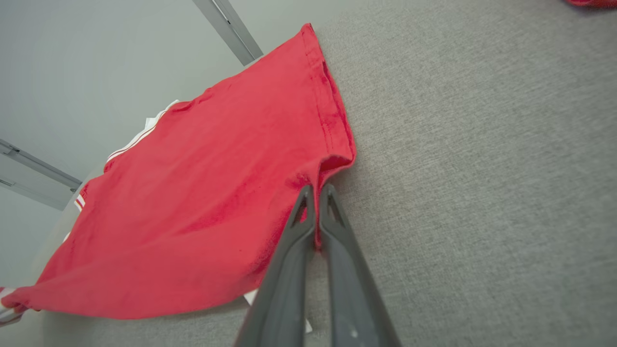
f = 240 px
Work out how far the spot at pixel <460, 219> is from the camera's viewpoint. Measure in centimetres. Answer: Close to 11.8 centimetres.
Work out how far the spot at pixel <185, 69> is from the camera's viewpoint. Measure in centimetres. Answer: Close to 70.1 centimetres.
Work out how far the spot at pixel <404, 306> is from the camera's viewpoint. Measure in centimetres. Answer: Close to 11.3 centimetres.
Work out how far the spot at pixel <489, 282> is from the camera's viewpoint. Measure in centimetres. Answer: Close to 10.2 centimetres.
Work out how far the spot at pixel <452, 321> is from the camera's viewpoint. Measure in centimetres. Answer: Close to 10.2 centimetres.
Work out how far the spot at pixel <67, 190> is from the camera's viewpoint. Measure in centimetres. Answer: Close to 103.1 centimetres.
